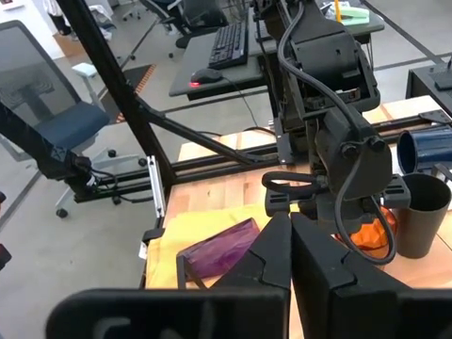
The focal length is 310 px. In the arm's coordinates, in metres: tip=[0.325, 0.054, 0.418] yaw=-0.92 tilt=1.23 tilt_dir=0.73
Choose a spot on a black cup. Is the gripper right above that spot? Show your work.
Black cup: at (421, 217)
Spot straight below the gripper: below the picture
Error right in the picture ≈ 0.154 m
Error up in the picture ≈ 0.206 m
Picture right, in the arm's axes = (cos(yaw), sin(yaw)) = (cos(-0.92), sin(-0.92)) = (0.606, -0.796)
Picture up, in the arm's axes = (-sin(yaw), cos(yaw)) = (0.796, 0.606)
Move = error right × picture right + error up × picture up = 0.154 × (0.606, -0.796) + 0.206 × (0.796, 0.606) = (0.257, 0.002) m
New position = tip + move = (0.325, 0.054) + (0.257, 0.002) = (0.582, 0.056) m
Distance to move = √(0.257² + 0.002²) = 0.257 m
Lined up (within 0.02 m)? 0.257 ≥ 0.02, so no
